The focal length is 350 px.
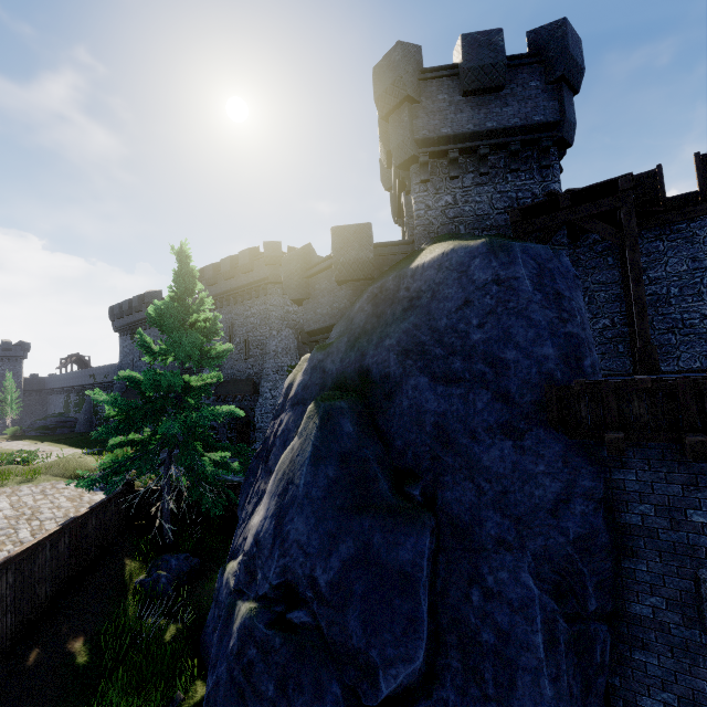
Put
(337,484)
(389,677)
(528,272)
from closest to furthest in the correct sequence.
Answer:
(389,677) → (337,484) → (528,272)

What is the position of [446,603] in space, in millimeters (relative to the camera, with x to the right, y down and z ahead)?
(1613, 4324, 6109)

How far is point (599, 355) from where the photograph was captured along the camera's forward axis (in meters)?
12.2

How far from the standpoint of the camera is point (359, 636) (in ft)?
19.0

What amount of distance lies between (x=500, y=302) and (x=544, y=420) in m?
2.76

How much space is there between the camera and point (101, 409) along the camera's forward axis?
184 ft

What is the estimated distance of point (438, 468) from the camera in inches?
280

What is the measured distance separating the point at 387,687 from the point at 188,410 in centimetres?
996

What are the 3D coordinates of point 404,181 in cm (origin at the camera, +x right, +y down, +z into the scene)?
(191, -639, 1315)

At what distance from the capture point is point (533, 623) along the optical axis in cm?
567

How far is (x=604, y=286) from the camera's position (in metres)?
12.1

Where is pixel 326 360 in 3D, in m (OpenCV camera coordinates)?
(-0.79, 0.21, 10.34)

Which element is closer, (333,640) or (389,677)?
(389,677)

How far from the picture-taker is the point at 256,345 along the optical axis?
29234mm

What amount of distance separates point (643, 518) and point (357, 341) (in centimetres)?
703

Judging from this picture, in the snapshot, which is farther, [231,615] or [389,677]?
[231,615]

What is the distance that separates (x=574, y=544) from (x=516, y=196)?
10602mm

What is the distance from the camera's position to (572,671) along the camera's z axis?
5645 millimetres

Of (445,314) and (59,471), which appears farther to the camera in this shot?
(59,471)

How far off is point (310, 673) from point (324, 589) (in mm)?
1180

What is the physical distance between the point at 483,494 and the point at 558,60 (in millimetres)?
13606

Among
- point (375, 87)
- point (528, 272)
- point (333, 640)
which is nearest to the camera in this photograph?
point (333, 640)

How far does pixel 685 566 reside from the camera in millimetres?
5695
